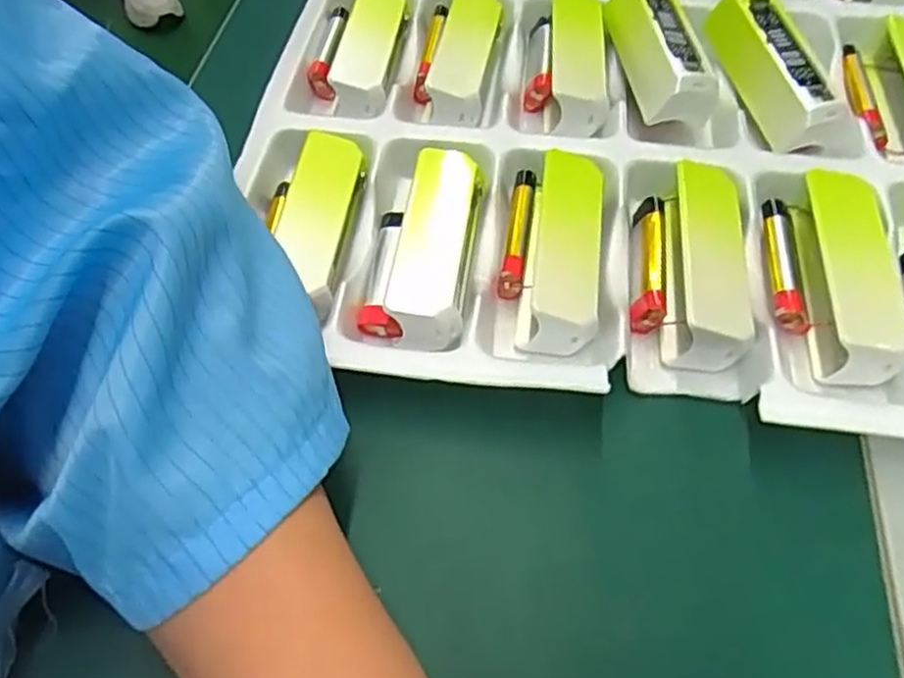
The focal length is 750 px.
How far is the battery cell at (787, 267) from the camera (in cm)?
28.3
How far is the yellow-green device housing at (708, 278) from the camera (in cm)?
27.3
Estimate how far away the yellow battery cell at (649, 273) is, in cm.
28.4
